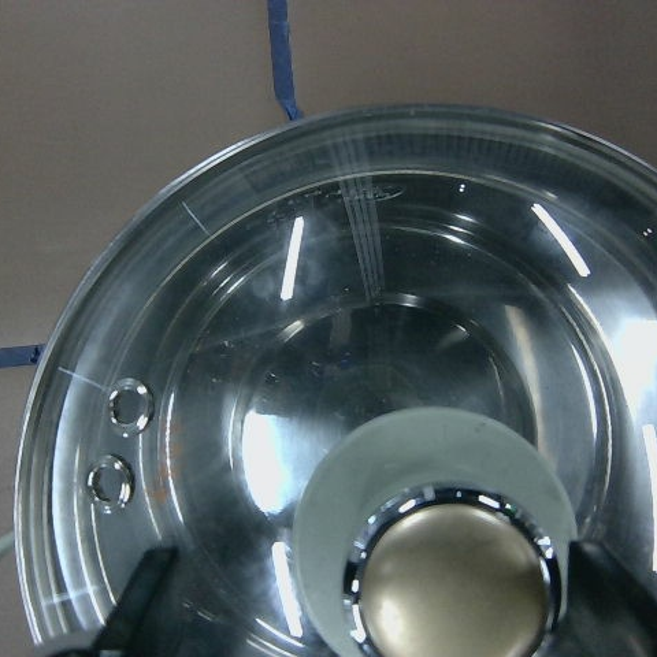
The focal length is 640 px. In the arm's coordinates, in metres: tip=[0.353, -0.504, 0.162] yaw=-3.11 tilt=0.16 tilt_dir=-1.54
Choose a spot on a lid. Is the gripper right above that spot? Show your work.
Lid: at (360, 266)
Spot straight below the gripper: (368, 557)
Error right in the image ≈ 0.006 m
Error up in the image ≈ 0.089 m
Image right, in the arm's axes = (cos(yaw), sin(yaw)) = (cos(-3.11), sin(-3.11)) = (-1.000, -0.032)
Image up, in the arm's axes = (-sin(yaw), cos(yaw)) = (0.032, -1.000)
Move = error right · image right + error up · image up = 0.006 · (-1.000, -0.032) + 0.089 · (0.032, -1.000) = (-0.003, -0.089) m
Goal = tip + move = (0.353, -0.504) + (-0.003, -0.089) = (0.350, -0.593) m
Distance to move = √((-0.003)² + (-0.089)²) = 0.089 m
Lined up (within 0.02 m)? 0.089 ≥ 0.02, so no
